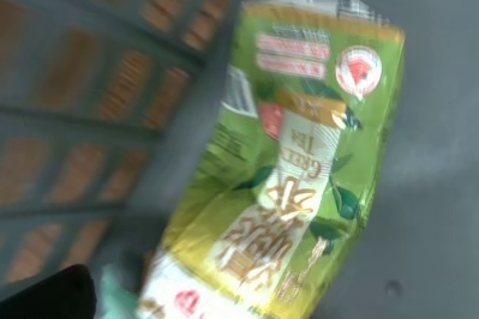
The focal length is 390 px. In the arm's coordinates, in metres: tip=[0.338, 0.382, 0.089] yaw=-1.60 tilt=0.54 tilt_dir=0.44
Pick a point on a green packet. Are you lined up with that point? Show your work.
Green packet: pixel (271, 215)
Spot straight below the gripper: (318, 255)
Offset right in the picture: about -0.018 m
Offset up in the picture: about 0.012 m
Picture right, in the arm's axes = (cos(yaw), sin(yaw)) = (cos(-1.60), sin(-1.60)) = (-0.029, -1.000)
Picture up, in the arm's axes = (-sin(yaw), cos(yaw)) = (1.000, -0.029)
Move = offset right * picture right + offset up * picture up = -0.018 * (-0.029, -1.000) + 0.012 * (1.000, -0.029) = (0.013, 0.018) m
Goal = tip + move = (0.338, 0.382) + (0.013, 0.018) = (0.351, 0.400) m
Length of the move = sqrt(0.013^2 + 0.018^2) = 0.022 m
Lined up (within 0.02 m)? 0.022 >= 0.02, so no
